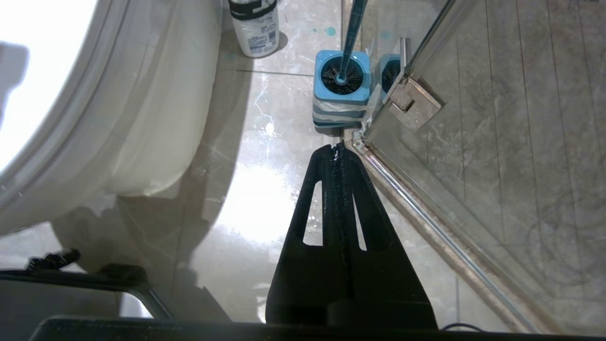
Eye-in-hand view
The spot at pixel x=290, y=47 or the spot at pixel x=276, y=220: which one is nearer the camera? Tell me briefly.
Looks like the spot at pixel x=276, y=220.
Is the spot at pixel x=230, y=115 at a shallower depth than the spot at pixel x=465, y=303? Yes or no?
No.
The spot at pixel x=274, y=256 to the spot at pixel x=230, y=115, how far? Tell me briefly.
roughly 11.4 in
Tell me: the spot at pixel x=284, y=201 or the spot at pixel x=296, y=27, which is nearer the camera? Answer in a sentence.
It's the spot at pixel x=284, y=201.
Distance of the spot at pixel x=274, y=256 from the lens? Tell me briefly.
About 21.7 in.
